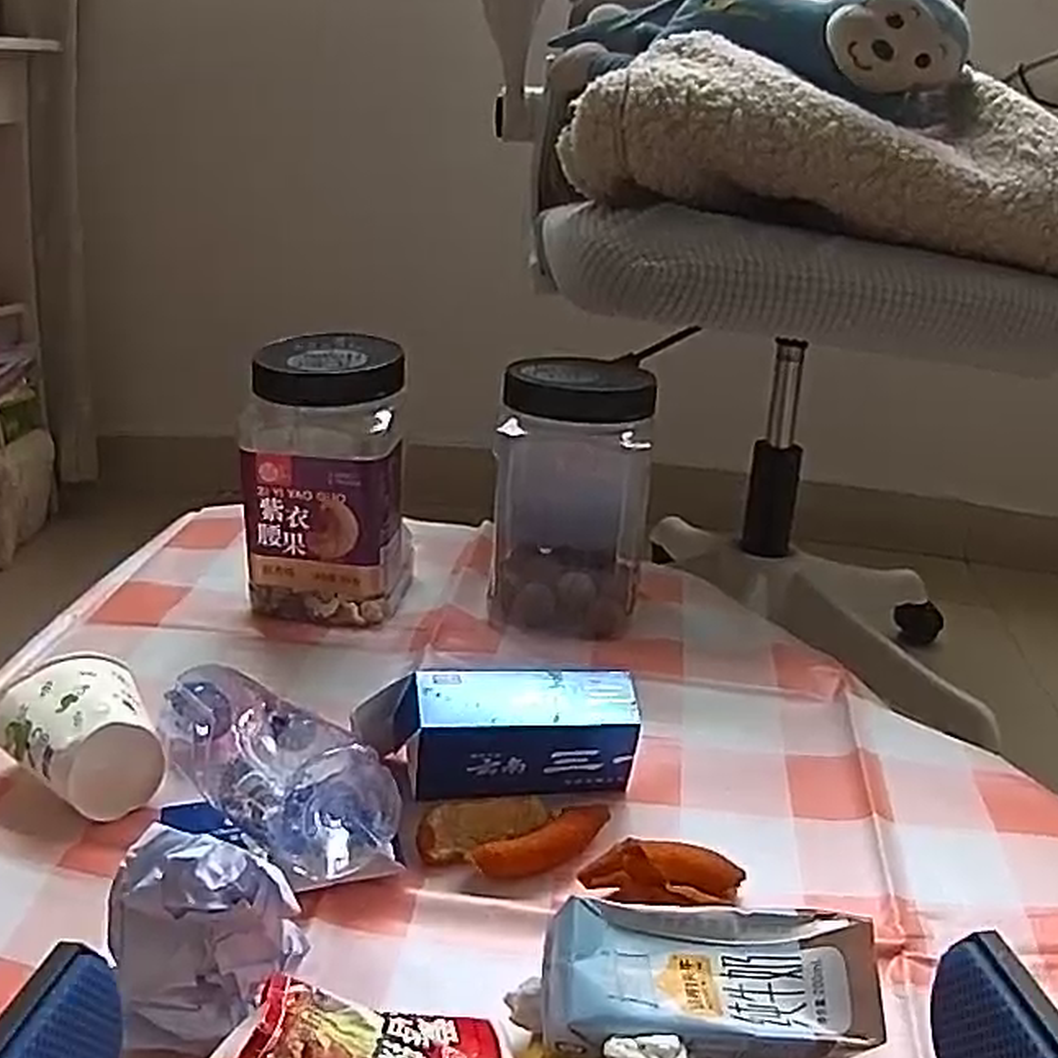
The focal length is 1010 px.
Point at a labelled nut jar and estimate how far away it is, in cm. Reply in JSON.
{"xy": [325, 483], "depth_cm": 58.4}
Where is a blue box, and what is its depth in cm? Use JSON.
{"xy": [526, 734], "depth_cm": 46.1}
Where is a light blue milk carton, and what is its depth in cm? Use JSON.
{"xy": [714, 983], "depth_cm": 33.8}
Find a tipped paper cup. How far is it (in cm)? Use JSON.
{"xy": [76, 734], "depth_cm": 43.6}
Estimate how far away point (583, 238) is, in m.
0.666
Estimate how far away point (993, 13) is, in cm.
110.1
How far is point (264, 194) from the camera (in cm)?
133.5
